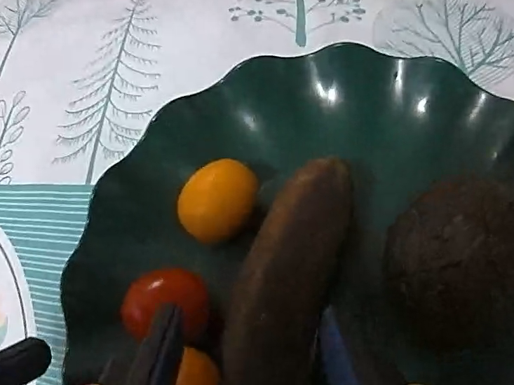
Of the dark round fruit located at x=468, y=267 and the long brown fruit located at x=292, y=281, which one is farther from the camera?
My answer is the long brown fruit.
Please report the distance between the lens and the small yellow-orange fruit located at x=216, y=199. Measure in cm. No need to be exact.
Looks like 17 cm.
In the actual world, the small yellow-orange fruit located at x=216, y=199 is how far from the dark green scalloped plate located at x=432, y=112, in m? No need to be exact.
It comes to 0.11 m.
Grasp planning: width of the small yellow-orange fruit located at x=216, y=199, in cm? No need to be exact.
3 cm, roughly.
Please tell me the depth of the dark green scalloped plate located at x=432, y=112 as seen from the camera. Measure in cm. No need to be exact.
I'd estimate 18 cm.
